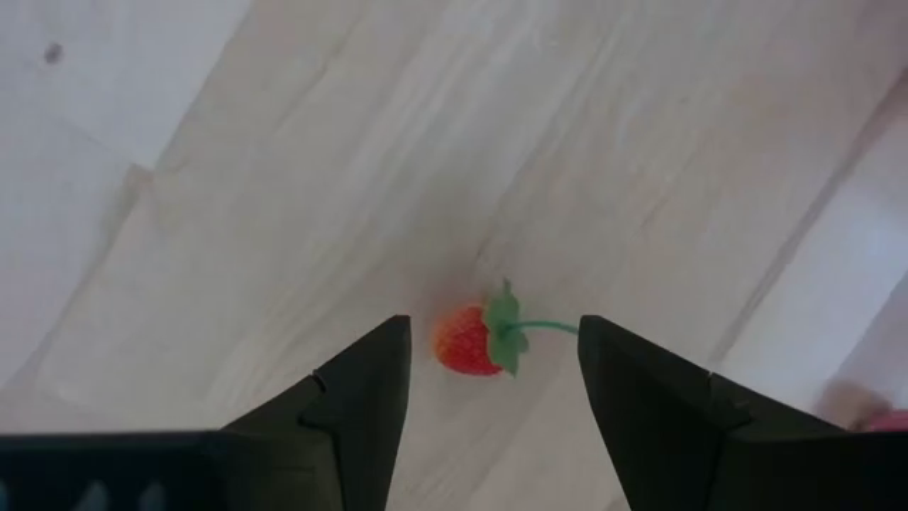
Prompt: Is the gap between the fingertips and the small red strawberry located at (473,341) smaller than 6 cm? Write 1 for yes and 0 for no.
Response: 1

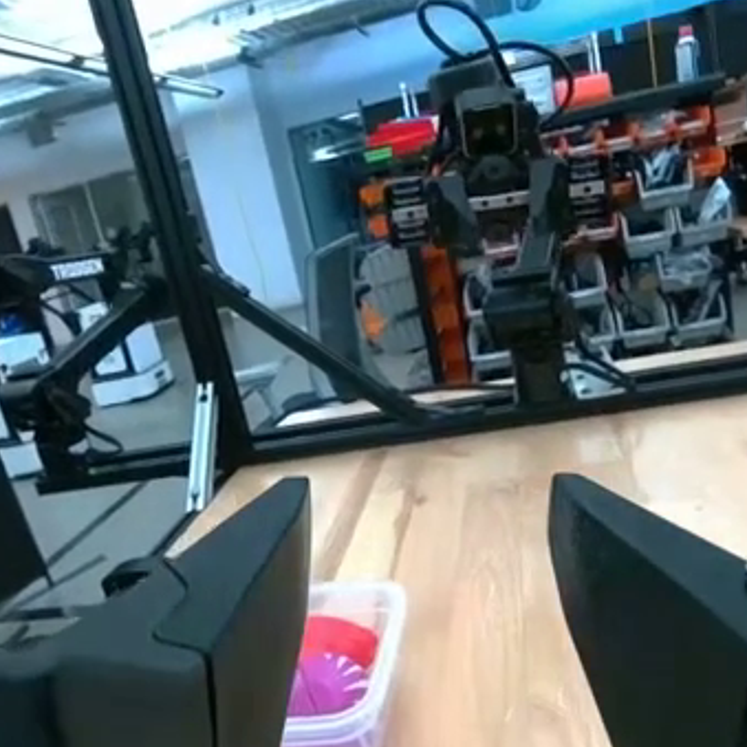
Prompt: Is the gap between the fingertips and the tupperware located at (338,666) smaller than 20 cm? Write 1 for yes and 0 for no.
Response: 0

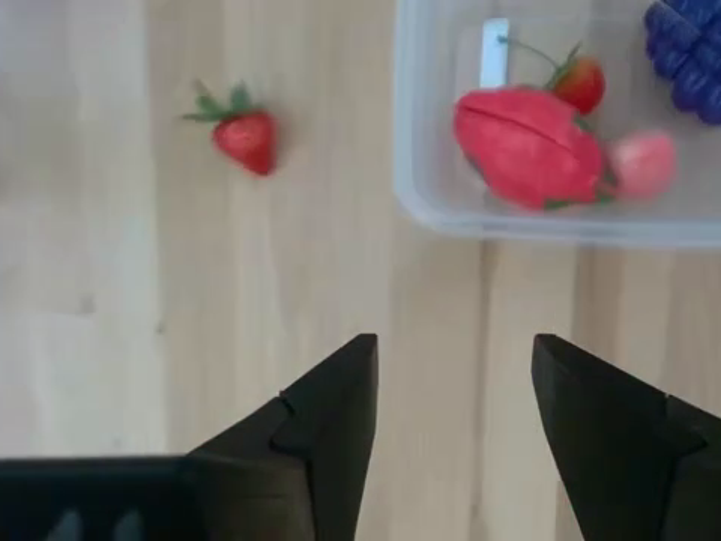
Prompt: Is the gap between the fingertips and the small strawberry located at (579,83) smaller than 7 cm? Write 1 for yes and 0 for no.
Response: 0

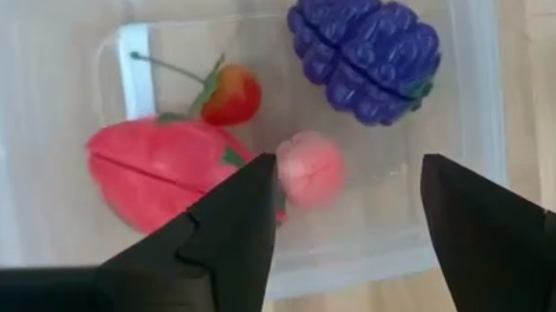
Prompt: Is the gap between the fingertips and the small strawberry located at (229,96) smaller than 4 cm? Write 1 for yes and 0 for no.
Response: 0

